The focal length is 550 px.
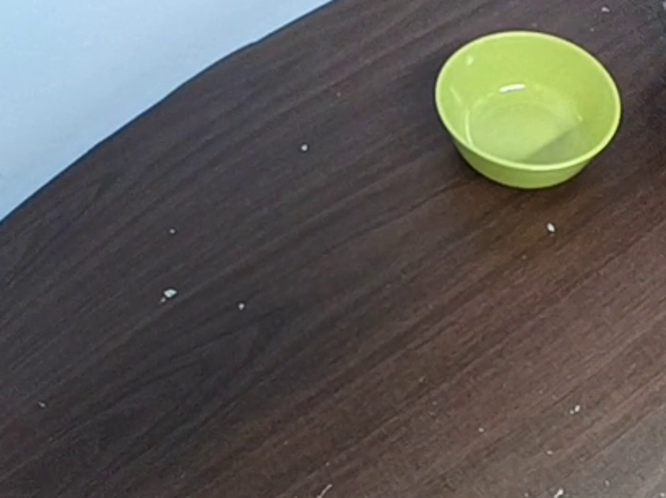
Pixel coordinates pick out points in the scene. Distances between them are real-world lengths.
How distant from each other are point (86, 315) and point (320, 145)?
0.687ft

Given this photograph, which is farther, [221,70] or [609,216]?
[221,70]

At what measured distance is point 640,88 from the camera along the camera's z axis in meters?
0.352

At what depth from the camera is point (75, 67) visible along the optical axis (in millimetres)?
391

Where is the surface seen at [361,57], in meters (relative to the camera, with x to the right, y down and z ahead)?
(0.021, -0.153, 0.418)

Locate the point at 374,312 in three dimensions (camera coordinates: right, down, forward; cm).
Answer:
(2.5, 3.8, 32.3)

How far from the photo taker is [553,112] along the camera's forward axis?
34.4 centimetres

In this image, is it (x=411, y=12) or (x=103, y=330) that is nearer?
(x=103, y=330)

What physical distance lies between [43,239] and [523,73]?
1.285 feet

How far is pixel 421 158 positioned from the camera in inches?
14.31

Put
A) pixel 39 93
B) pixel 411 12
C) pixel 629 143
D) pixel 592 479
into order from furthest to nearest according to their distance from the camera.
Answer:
pixel 411 12
pixel 39 93
pixel 629 143
pixel 592 479

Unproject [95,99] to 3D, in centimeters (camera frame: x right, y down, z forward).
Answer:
(-20.1, -12.6, 42.1)

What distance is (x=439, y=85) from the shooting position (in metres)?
0.323

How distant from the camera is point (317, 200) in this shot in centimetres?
36.6

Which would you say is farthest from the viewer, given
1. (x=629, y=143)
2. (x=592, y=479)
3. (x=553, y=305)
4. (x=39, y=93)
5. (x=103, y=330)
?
(x=39, y=93)

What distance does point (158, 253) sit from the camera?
37.7cm

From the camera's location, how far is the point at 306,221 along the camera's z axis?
361mm

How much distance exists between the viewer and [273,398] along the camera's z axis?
12.29 inches

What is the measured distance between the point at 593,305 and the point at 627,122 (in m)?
0.145

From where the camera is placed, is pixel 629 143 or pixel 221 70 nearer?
pixel 629 143

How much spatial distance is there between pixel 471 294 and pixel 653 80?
0.229 m

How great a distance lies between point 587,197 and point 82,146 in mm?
408
